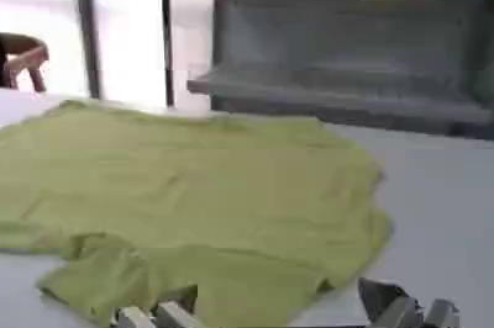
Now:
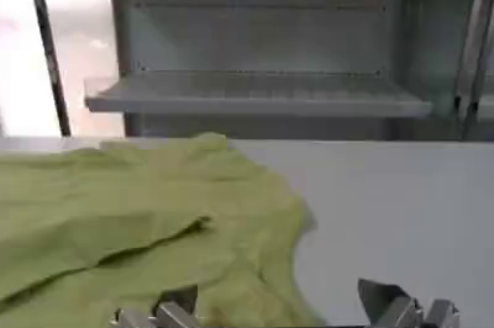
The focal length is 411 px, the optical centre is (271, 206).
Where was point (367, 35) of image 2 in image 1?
[440, 44]
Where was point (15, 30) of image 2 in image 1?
[122, 16]
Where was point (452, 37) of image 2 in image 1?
out of view
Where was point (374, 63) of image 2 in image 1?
[444, 71]
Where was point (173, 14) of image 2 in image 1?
[266, 13]
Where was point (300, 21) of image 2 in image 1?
[379, 27]
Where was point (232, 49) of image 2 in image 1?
[314, 48]
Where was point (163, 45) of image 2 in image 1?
[253, 39]
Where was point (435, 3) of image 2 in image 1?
out of view
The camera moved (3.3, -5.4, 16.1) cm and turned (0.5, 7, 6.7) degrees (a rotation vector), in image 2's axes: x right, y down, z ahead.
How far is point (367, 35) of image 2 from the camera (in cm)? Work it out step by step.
In image 1: (440, 44)
Lens distortion: small
Without the rotation = (440, 44) rotated by (-0.5, -7, -6.7) degrees = (365, 39)
Parallax in y = 39 − 35 = 4 px, too small to triangulate
Depth ≈ 132.9 cm
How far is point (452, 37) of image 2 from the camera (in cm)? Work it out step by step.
In image 1: out of view, so can't triangulate
Depth ≈ 97.6 cm
